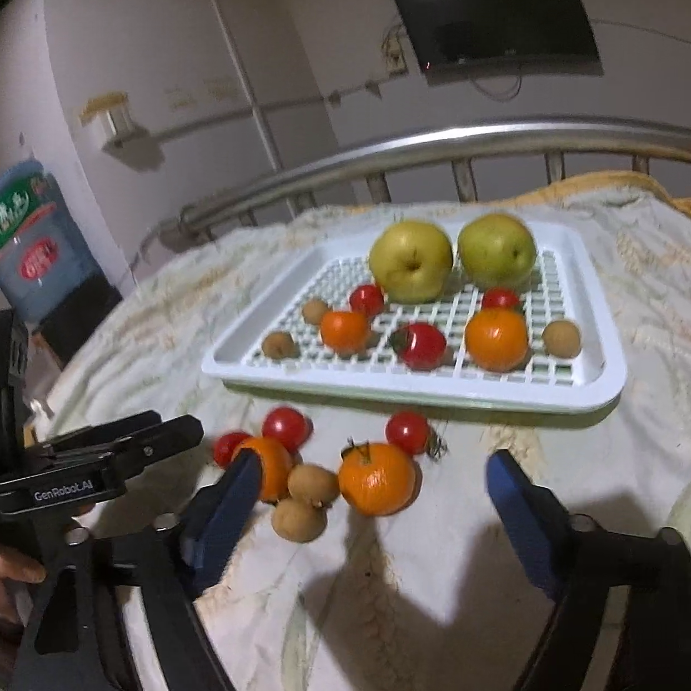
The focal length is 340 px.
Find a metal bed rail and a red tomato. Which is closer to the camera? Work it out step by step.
Metal bed rail: pixel (554, 137), depth ≈ 34.3 cm
Red tomato: pixel (285, 425), depth ≈ 21.1 cm
Compare the depths: 21.1 < 34.3
Closer: red tomato
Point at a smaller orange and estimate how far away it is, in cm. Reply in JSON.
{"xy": [495, 335], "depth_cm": 19.2}
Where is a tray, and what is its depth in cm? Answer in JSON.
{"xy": [566, 290], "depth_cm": 25.0}
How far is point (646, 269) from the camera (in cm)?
24.0
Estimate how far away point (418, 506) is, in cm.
16.4
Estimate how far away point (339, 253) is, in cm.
41.8
